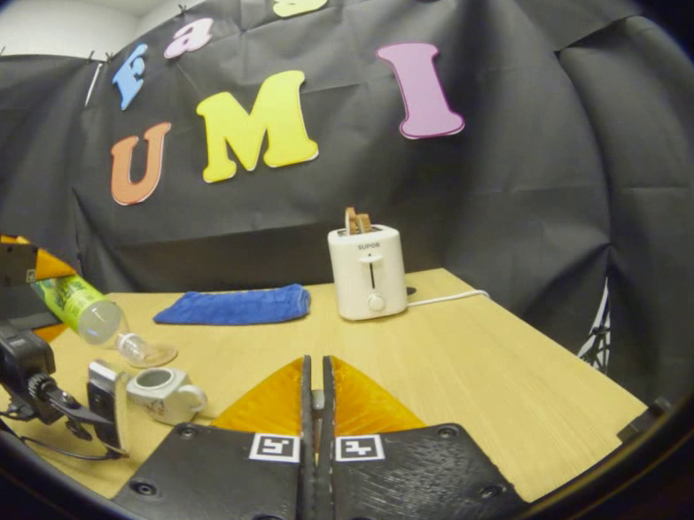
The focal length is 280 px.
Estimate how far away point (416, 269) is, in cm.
69.0
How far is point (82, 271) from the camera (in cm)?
89.3
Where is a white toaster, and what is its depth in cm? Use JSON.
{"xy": [368, 268], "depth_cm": 45.2}
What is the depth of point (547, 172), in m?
0.50
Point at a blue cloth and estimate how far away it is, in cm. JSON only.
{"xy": [258, 306], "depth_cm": 57.4}
